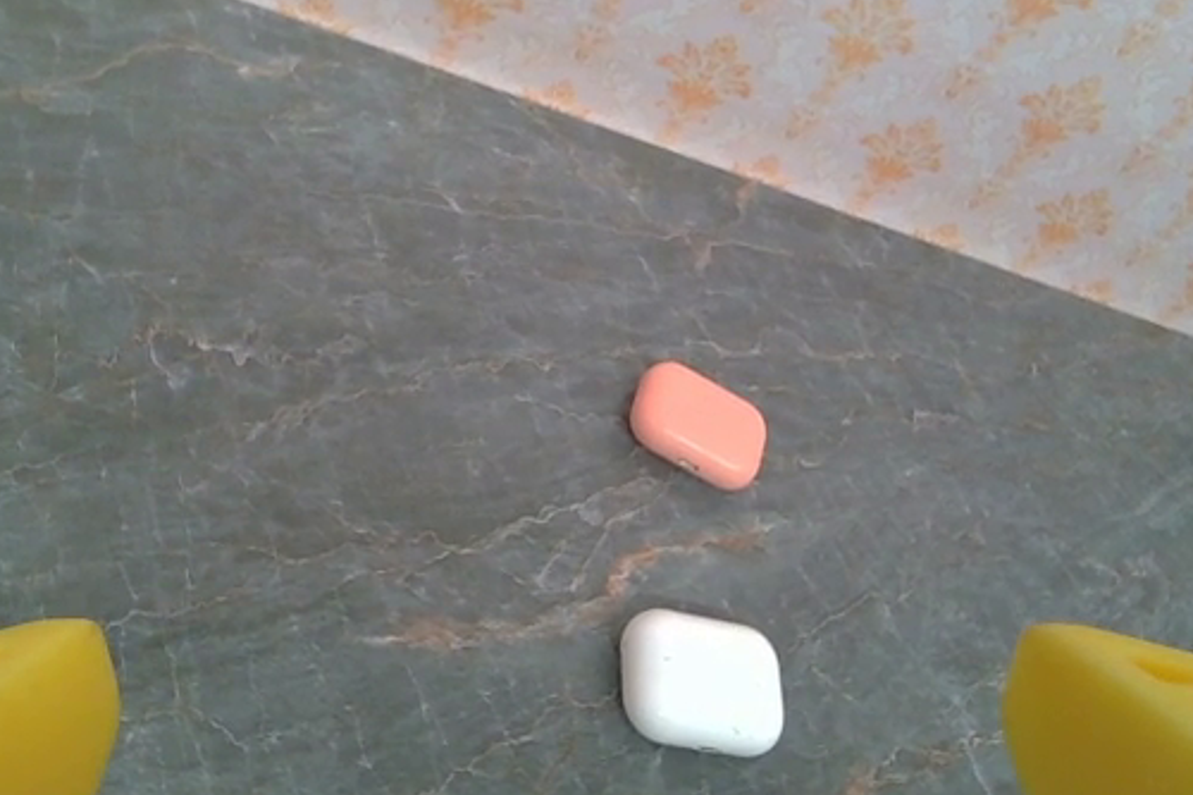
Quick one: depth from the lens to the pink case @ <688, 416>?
0.390m.
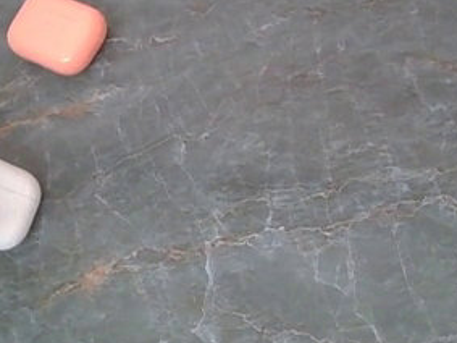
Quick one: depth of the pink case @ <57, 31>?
0.371m.
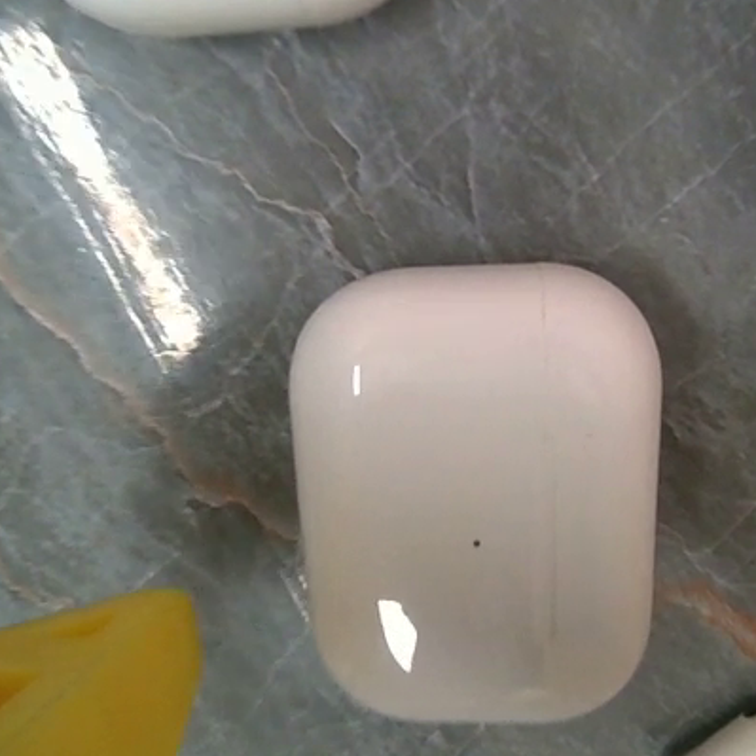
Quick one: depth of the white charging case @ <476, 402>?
0.086m.
